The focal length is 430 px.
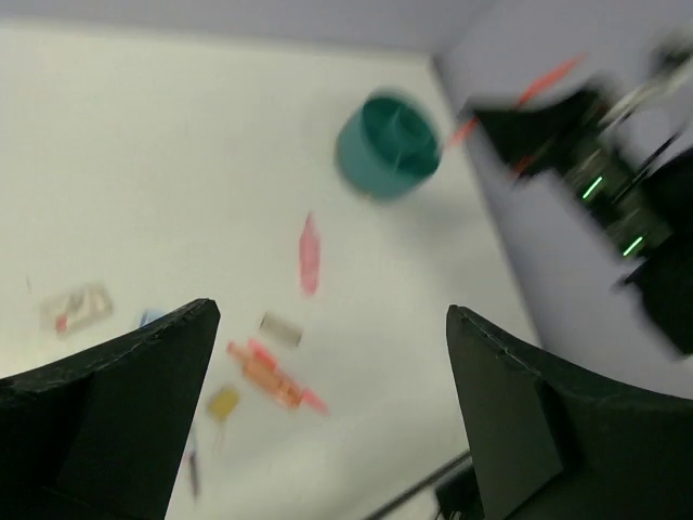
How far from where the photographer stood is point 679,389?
66.1 centimetres

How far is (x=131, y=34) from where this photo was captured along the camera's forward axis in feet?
1.815

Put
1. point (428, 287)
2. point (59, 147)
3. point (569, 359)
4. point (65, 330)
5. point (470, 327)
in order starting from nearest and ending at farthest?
point (470, 327), point (65, 330), point (59, 147), point (428, 287), point (569, 359)

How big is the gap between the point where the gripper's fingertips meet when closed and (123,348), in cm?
6.9

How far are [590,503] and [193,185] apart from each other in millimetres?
546

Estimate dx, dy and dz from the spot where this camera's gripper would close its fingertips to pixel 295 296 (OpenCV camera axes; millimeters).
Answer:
(-62, 26, 419)

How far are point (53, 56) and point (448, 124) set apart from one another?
64.3 cm

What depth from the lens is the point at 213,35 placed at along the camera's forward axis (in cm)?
61.5

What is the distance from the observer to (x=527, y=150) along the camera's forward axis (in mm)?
382

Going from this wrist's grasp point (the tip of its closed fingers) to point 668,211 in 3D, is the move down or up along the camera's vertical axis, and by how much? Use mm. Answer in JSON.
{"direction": "up", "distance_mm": 57}

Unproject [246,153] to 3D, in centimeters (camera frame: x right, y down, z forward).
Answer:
(-13.9, -15.4, 59.0)

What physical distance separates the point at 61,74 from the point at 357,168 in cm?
38.5

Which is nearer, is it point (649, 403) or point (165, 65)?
point (649, 403)

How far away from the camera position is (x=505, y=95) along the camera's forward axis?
0.796 meters

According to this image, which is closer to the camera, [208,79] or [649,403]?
[649,403]

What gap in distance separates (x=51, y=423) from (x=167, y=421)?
0.046 metres

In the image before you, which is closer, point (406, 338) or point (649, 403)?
point (649, 403)

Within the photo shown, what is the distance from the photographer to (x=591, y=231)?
71.8cm

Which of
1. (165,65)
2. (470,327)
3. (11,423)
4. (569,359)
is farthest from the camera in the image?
(569,359)

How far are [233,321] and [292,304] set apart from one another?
0.082 meters

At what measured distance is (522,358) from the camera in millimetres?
93

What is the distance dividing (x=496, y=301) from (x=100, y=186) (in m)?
0.639

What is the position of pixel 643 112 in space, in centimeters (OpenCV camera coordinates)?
(44.1, -22.5, 62.4)

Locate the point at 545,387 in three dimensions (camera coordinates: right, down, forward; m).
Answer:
(0.036, 0.022, 0.077)

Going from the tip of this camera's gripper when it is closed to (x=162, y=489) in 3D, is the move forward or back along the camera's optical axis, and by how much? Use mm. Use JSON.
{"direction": "back", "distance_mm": 39}

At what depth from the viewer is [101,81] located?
51.6 cm

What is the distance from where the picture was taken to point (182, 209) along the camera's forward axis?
1.722 feet
